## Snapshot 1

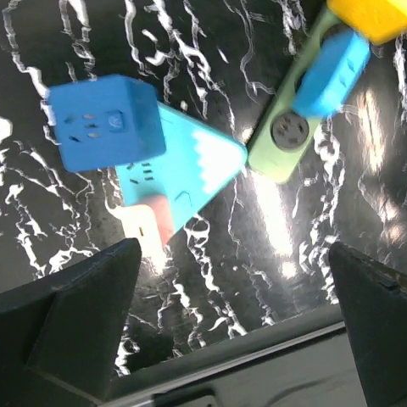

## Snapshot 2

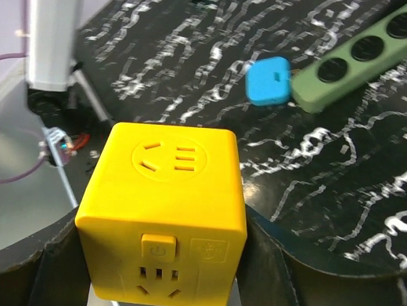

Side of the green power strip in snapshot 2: right.
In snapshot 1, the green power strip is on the right.
